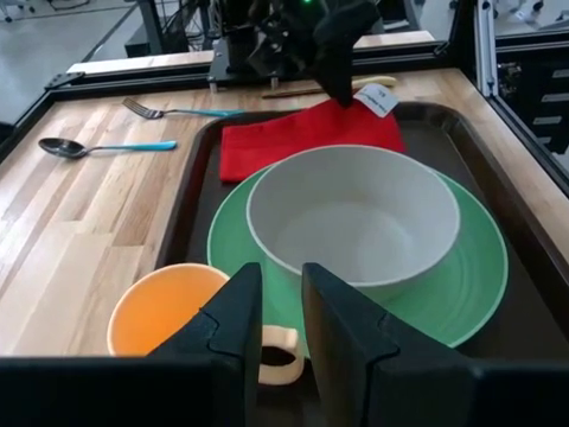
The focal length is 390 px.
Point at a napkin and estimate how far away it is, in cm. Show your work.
Pixel: (257, 144)
Opposite edges: (221, 152), (395, 120)
Apparent span = √((395 − 221)² + (152 − 120)²) = 177 px
Actual span ≈ 23.6 cm
Depth = focal length × actual span / apparent span = 390 × 23.6 / 177 = 52.0 cm
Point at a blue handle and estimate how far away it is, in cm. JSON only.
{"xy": [216, 113], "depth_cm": 60.9}
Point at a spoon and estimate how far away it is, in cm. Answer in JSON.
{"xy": [63, 147], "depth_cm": 55.5}
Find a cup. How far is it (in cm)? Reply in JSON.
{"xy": [162, 300], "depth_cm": 26.5}
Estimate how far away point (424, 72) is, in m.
0.640
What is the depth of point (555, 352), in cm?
28.0
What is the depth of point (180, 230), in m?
0.412
